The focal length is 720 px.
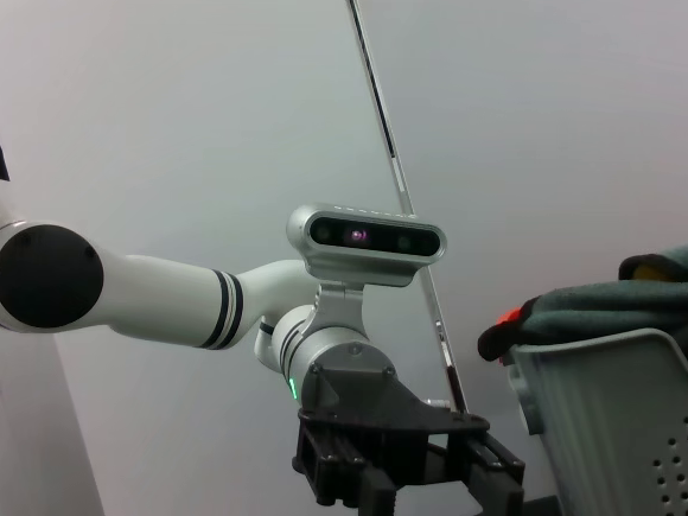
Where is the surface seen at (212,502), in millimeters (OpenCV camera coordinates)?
(-128, 239, 711)

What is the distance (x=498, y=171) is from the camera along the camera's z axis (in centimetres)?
69.5

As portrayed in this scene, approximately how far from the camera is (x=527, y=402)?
0.453 meters

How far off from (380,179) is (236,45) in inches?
7.68

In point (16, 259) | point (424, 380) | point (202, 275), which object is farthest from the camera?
point (424, 380)

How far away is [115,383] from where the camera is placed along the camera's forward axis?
0.728 meters

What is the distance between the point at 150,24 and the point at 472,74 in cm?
32.4

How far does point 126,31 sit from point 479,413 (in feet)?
1.689

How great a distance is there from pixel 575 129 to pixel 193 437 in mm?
478

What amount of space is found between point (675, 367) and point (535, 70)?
398mm

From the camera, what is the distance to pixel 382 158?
0.703m

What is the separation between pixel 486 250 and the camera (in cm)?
69.5

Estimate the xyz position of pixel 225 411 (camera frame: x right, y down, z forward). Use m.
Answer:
(-0.116, 0.151, 0.711)

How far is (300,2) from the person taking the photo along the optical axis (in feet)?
2.331

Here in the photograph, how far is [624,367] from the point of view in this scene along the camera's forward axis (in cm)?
38.0

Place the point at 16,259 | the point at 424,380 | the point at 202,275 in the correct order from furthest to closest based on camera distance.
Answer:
1. the point at 424,380
2. the point at 202,275
3. the point at 16,259

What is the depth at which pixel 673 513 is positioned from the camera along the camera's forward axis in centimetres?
38.8

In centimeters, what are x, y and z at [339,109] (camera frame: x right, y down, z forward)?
(-0.4, -14.6, 70.7)

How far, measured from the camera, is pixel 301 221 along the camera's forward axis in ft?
1.308

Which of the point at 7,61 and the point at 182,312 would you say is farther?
the point at 7,61

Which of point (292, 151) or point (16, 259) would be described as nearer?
point (16, 259)

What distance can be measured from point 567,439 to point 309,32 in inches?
18.58

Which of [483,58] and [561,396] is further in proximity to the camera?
[483,58]
